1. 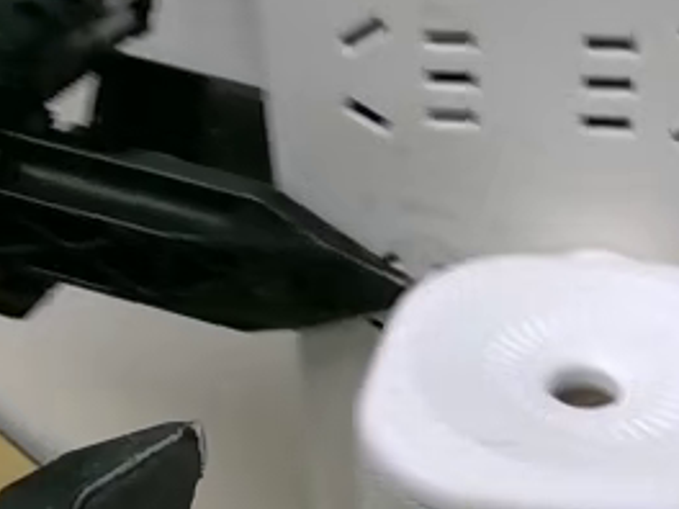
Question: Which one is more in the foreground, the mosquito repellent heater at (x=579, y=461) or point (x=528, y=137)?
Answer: the mosquito repellent heater at (x=579, y=461)

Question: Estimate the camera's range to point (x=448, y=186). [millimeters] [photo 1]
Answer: about 162 millimetres

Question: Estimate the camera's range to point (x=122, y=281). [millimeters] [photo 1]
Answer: about 177 millimetres

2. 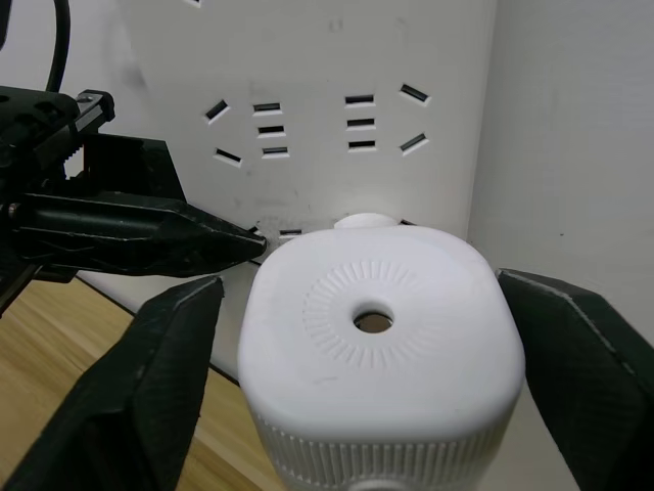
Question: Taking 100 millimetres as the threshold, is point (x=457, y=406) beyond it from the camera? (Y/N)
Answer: N

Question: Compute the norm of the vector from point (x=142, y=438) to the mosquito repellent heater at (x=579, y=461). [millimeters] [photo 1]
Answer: about 46 millimetres

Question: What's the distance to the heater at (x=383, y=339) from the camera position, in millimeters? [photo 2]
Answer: about 77 millimetres

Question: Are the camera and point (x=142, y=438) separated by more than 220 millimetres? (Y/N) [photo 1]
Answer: N

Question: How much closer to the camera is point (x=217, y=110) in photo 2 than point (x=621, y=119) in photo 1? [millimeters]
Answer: 41 millimetres

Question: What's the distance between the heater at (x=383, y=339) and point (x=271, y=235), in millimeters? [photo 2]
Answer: about 66 millimetres

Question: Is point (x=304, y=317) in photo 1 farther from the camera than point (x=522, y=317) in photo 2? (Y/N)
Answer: Y

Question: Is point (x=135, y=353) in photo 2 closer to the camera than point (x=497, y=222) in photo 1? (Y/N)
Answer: Y

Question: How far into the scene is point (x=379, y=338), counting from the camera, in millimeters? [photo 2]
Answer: about 77 millimetres

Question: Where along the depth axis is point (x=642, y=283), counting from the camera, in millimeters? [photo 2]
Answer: about 144 millimetres

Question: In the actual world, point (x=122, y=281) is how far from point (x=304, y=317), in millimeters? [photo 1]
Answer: about 31 millimetres

